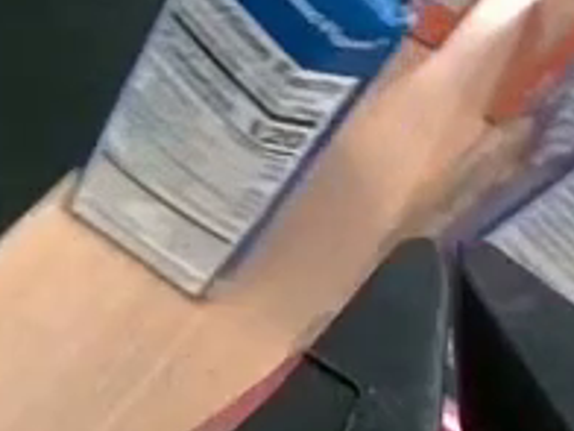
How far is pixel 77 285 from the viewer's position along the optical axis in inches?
9.03

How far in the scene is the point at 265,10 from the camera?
146 mm

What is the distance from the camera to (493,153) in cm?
21.9

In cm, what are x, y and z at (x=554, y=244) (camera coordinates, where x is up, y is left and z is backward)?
(-0.5, -4.7, -16.4)

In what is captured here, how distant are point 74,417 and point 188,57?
0.09 m

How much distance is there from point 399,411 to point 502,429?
0.056 ft

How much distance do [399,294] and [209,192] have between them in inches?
4.17

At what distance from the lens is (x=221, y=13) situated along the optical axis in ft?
0.50

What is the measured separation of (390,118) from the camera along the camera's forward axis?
28.8 centimetres

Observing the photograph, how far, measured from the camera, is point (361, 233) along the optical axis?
0.27 meters

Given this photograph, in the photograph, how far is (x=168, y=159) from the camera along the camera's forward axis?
191 mm

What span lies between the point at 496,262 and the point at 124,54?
36.0 cm

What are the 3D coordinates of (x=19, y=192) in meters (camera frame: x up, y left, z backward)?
(0.010, 0.106, -0.391)

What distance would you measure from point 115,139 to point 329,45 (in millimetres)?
69

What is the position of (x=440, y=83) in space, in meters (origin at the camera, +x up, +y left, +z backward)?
(0.043, -0.050, -0.301)

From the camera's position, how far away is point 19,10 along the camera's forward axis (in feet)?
1.40

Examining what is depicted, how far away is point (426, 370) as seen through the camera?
0.243ft
